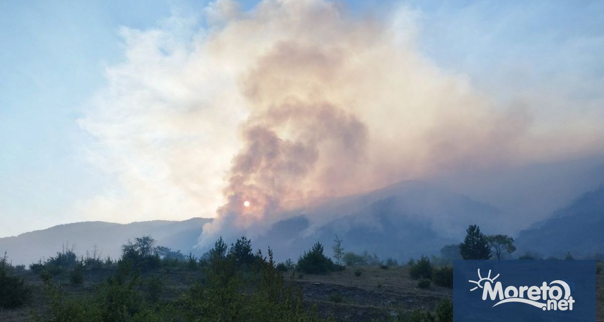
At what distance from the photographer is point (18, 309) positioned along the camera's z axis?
15.2 m

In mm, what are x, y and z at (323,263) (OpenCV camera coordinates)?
(1802, 8670, 30750)

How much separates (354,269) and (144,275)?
17589mm

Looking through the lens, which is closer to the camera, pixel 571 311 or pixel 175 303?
pixel 571 311

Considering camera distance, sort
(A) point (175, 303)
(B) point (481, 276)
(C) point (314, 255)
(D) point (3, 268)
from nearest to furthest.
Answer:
(B) point (481, 276) → (A) point (175, 303) → (D) point (3, 268) → (C) point (314, 255)

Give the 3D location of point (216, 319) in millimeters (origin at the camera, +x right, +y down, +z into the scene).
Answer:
(-2096, 3889, 8969)

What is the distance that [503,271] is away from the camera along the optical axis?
11.5 m

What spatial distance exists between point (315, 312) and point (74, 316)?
5836 millimetres

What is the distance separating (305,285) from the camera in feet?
73.4

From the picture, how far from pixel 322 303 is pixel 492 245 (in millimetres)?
45840

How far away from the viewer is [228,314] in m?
9.12

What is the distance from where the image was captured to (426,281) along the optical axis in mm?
23469

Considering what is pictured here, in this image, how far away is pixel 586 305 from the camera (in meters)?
17.3

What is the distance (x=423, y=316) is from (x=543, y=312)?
487 centimetres

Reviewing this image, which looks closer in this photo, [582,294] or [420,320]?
[420,320]

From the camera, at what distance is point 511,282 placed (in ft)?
34.8

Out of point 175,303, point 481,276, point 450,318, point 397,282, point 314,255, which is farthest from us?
point 314,255

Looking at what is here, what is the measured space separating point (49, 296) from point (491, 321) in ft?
44.8

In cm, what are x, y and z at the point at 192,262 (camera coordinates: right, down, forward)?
(-905, 839, 3005)

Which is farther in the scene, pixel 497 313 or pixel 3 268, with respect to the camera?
pixel 3 268

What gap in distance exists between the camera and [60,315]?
8844 millimetres

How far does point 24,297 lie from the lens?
16031mm

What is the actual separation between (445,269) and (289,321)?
21.3 metres
